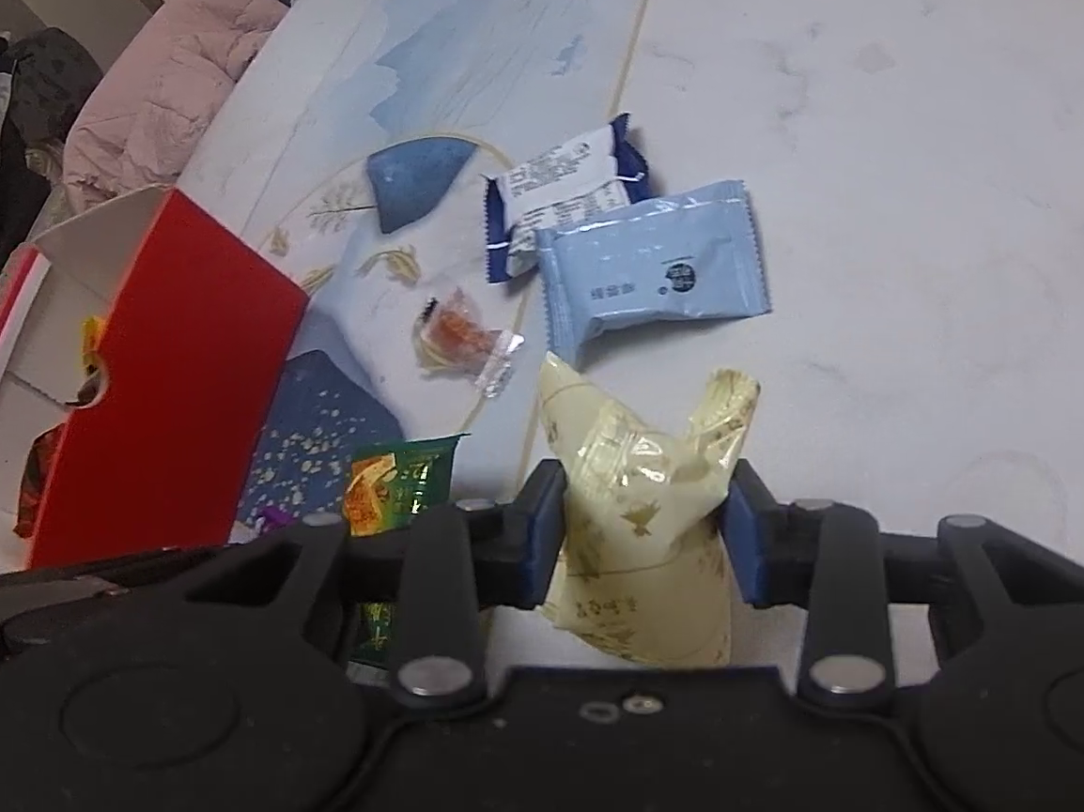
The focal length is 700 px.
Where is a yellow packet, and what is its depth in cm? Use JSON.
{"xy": [641, 581], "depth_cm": 12.6}
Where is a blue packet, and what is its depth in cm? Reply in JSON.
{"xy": [661, 259], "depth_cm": 26.5}
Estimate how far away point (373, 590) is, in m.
0.089
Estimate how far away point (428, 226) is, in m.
0.357
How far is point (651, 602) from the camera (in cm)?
12.7
